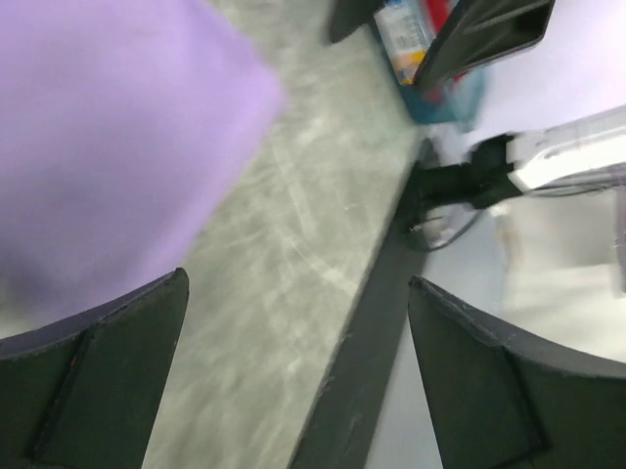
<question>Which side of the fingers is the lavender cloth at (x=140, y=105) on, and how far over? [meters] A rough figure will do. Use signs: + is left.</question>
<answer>+0.10</answer>
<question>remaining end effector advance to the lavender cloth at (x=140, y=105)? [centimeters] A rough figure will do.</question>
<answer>13</answer>
